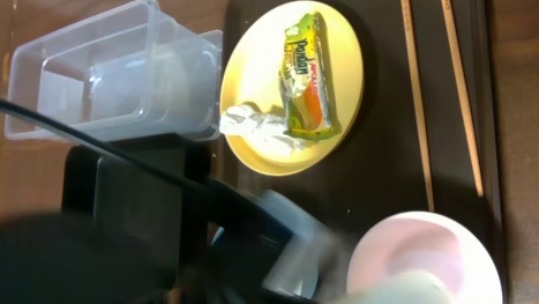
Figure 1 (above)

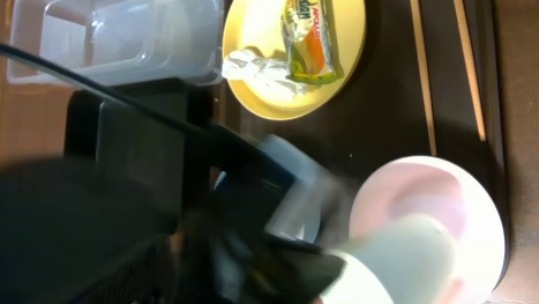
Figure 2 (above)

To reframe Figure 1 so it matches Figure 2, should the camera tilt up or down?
down
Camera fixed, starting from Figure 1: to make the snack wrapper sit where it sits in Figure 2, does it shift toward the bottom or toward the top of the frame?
toward the top
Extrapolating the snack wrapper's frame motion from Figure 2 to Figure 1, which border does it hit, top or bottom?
bottom
